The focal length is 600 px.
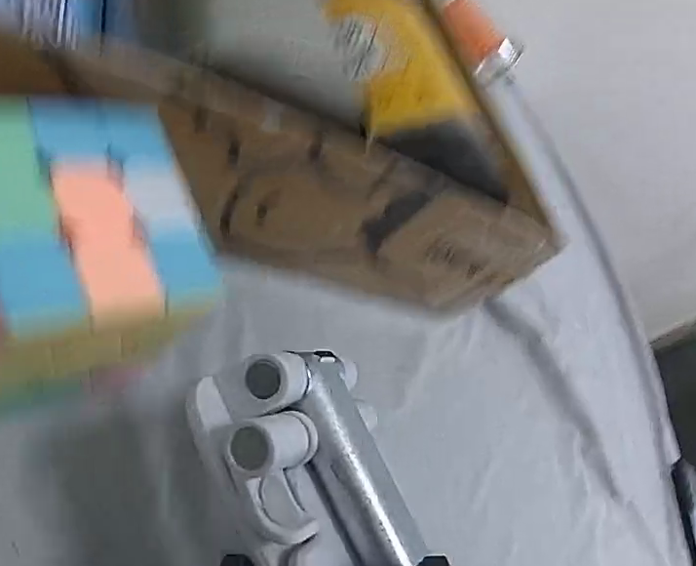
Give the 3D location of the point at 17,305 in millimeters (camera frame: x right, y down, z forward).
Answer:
(-59, 2, 97)

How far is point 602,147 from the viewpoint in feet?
3.39

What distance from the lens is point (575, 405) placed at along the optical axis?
1.335ft

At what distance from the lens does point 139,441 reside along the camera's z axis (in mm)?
158

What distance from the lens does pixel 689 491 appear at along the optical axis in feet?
1.74

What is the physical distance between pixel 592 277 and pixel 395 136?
0.48 m

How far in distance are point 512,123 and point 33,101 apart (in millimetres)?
647

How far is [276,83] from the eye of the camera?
0.16m

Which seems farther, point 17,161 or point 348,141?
point 348,141

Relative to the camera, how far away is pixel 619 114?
95.2cm

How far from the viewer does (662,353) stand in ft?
7.38

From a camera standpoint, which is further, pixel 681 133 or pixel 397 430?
pixel 681 133

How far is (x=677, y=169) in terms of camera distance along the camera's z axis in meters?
1.13

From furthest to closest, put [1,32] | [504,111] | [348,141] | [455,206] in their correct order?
[504,111] → [455,206] → [348,141] → [1,32]

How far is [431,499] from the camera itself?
23.8cm

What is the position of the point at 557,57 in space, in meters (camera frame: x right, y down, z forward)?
(0.304, -0.346, 0.808)

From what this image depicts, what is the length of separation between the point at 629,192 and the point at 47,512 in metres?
1.29

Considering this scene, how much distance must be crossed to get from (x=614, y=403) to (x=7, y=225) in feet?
1.64

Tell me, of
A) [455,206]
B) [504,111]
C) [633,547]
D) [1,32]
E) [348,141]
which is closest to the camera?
[1,32]

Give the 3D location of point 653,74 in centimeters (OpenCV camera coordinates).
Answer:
(50.0, -37.1, 86.8)

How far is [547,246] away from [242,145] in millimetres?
165

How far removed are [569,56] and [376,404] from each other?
0.77 metres

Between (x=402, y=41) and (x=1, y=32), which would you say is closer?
(x=1, y=32)
